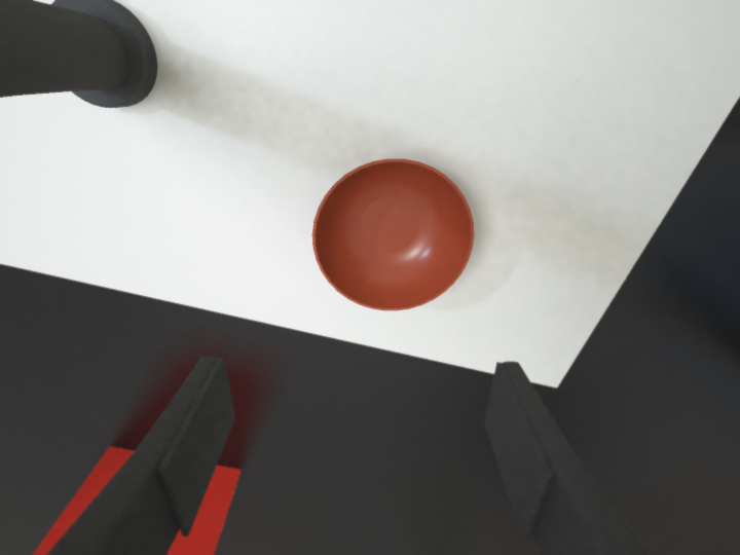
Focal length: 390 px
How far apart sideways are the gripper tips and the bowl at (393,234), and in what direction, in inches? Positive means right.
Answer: 1.1
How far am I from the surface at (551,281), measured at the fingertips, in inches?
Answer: 16.6
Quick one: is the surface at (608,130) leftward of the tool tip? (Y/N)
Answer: N
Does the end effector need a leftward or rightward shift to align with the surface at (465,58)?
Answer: right
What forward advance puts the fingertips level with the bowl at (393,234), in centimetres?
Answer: 32.7
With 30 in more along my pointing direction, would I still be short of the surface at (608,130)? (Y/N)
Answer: N
